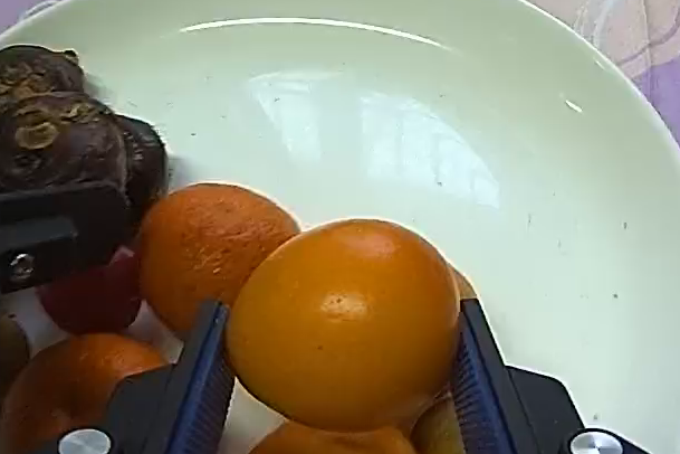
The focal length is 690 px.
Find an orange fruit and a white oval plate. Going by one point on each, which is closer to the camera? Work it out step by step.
Orange fruit: pixel (341, 332), depth: about 9.9 cm
White oval plate: pixel (415, 95), depth: about 23.5 cm
Compare the depths: 9.9 < 23.5
Closer to the camera: orange fruit
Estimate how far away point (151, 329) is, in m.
0.173
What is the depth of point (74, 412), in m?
0.127
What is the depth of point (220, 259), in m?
0.158
